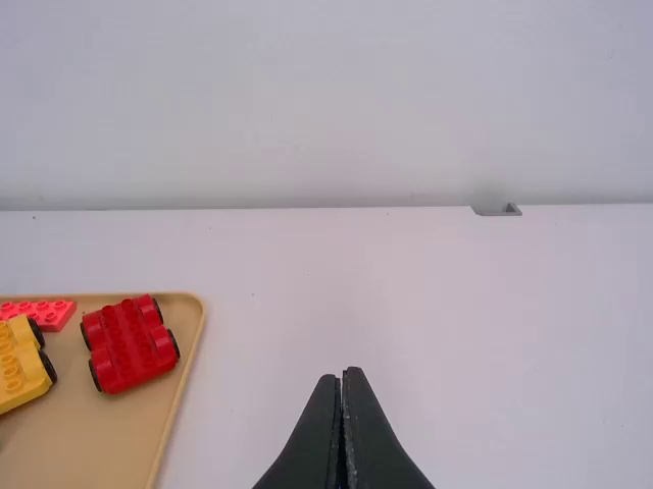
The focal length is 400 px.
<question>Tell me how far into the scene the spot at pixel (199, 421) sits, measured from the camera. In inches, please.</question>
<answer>11.4 in</answer>
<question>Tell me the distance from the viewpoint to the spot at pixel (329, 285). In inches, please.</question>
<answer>16.6 in</answer>
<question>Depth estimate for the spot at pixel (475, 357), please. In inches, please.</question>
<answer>13.5 in</answer>
